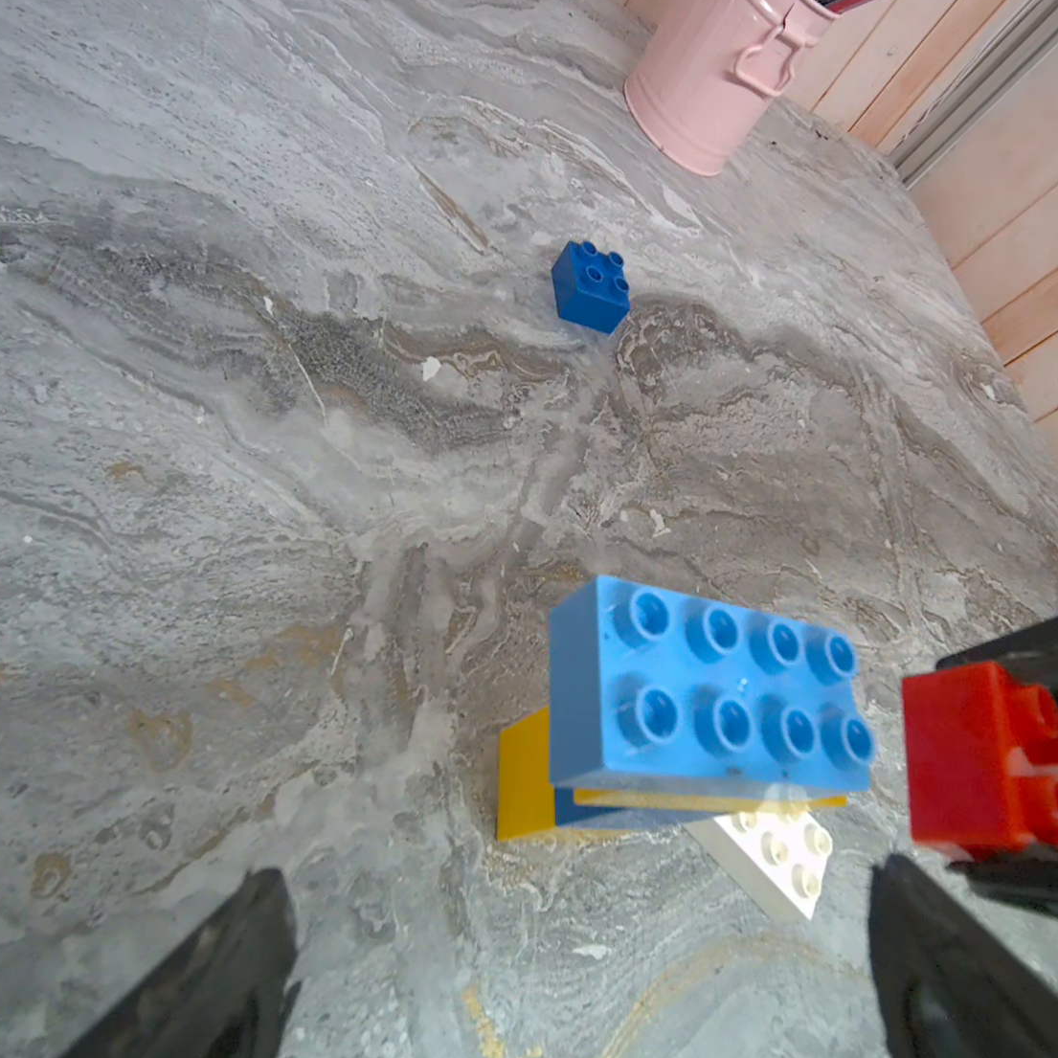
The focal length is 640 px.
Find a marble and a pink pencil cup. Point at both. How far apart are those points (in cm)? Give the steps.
Marble: pixel (168, 458), depth ≈ 19.6 cm
Pink pencil cup: pixel (743, 23), depth ≈ 37.5 cm
Difference in the image plane ≈ 33.5 cm
Depth difference = 37.5 - 19.6 = 17.9 cm
Distance = √(difference in the image plane² + depth difference²) = √(33.5² + 17.9²) = 38.0 cm
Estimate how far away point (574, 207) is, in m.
0.36
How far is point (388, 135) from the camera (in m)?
0.30
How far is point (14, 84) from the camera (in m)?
0.22
